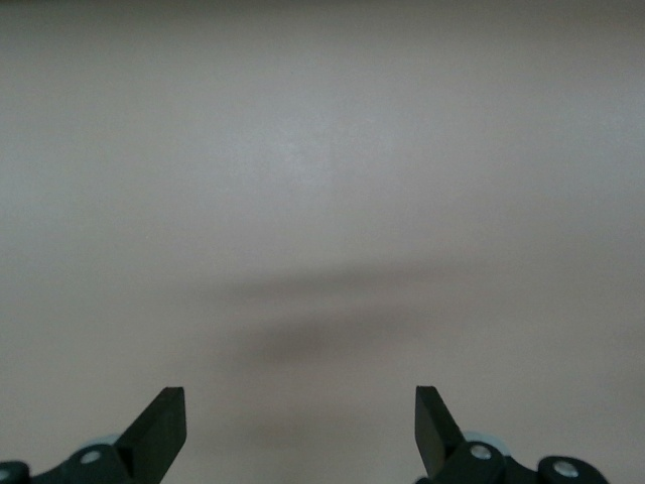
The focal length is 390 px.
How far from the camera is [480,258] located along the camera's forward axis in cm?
57.2

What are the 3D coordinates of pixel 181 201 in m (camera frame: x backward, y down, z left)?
(-0.553, -0.064, 0.204)

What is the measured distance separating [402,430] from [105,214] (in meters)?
0.544

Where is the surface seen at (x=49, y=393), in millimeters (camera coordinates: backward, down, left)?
(-578, 220, 412)

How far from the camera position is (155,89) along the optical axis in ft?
1.755

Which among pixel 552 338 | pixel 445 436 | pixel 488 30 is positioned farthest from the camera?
pixel 552 338

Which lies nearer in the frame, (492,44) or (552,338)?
(492,44)

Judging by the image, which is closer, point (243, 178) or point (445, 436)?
point (445, 436)

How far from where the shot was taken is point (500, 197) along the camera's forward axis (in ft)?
1.848

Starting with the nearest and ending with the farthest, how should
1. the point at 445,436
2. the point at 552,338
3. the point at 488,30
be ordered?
the point at 445,436
the point at 488,30
the point at 552,338

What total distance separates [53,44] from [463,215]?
61.3 cm

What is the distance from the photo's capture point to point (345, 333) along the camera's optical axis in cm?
57.9

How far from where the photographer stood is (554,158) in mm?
559

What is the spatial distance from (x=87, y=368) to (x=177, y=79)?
0.440 meters

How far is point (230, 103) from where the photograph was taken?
540mm

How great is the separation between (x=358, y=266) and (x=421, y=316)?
0.121 m

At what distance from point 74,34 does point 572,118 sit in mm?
703

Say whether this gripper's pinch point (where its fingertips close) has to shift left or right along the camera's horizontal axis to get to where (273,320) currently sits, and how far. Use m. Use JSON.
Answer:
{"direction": "left", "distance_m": 0.066}

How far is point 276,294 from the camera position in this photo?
0.570 metres

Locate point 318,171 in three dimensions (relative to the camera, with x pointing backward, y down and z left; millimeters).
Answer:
(-553, -105, 9)

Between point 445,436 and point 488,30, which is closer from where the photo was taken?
point 445,436

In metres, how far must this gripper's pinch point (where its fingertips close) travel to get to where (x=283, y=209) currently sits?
0.413

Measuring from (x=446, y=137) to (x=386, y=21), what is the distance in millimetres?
179

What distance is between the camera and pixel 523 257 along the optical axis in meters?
0.574

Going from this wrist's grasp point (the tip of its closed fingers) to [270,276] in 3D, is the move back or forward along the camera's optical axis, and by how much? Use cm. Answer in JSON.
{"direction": "forward", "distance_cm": 40.3}

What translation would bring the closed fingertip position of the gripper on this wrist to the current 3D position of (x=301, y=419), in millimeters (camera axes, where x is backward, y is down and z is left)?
(-428, 202, 26)

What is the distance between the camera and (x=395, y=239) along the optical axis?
0.566 meters
